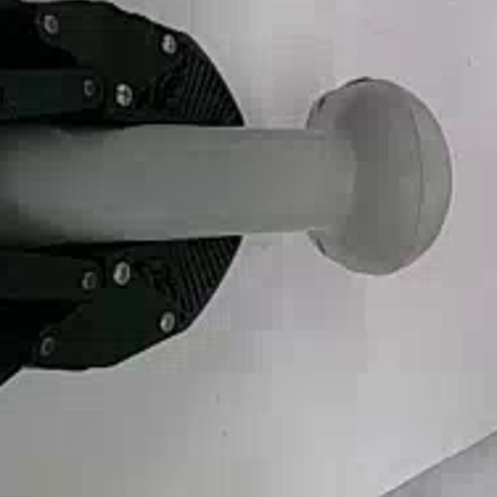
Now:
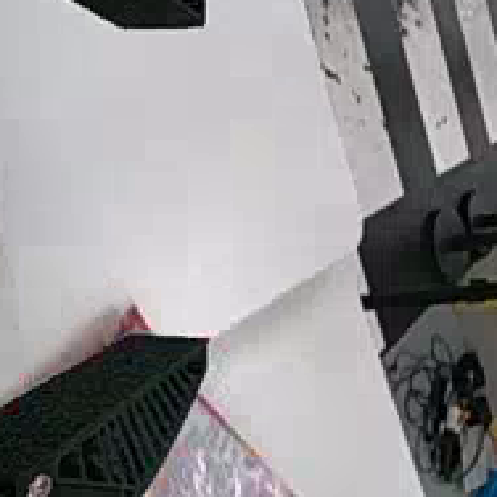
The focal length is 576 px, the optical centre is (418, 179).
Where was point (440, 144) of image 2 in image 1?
out of view
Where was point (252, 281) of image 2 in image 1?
out of view
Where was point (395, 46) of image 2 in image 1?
out of view
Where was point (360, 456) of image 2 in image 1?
out of view
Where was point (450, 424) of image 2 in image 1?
out of view
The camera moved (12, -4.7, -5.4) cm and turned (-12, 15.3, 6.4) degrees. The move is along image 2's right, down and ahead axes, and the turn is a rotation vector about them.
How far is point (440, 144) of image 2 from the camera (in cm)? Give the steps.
In image 1: out of view, so can't triangulate
Depth by eye ≈ 263.0 cm
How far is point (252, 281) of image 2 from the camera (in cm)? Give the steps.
In image 1: out of view, so can't triangulate
Depth by eye ≈ 47.3 cm
